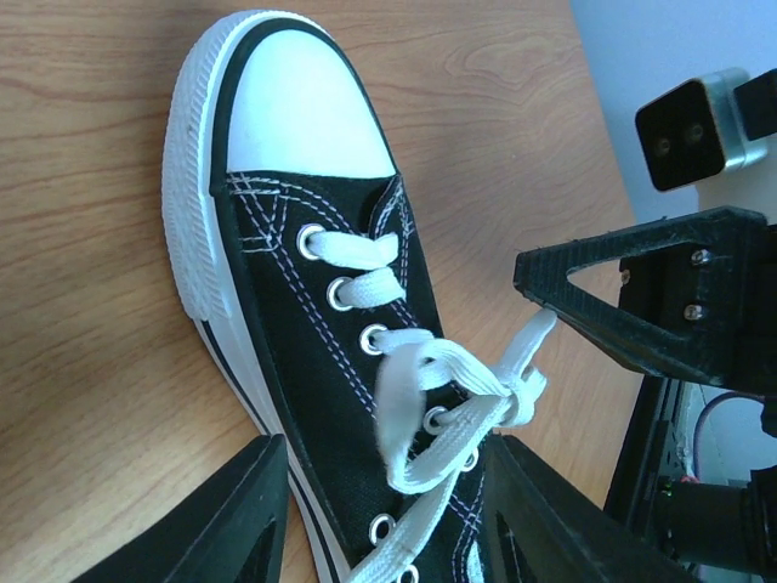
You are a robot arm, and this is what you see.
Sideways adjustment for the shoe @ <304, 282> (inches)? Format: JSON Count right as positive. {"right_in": -0.9}
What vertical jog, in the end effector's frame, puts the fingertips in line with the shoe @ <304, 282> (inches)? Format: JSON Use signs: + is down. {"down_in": -0.8}
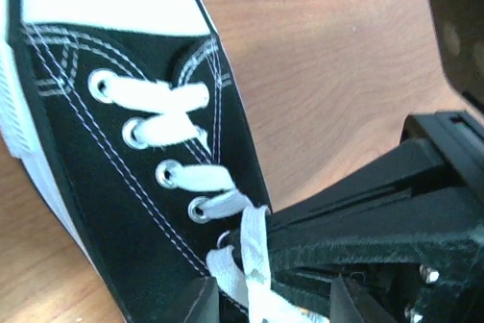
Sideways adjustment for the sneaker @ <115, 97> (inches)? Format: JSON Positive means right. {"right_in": -1.9}
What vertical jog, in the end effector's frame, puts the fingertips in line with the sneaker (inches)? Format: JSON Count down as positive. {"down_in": -1.7}
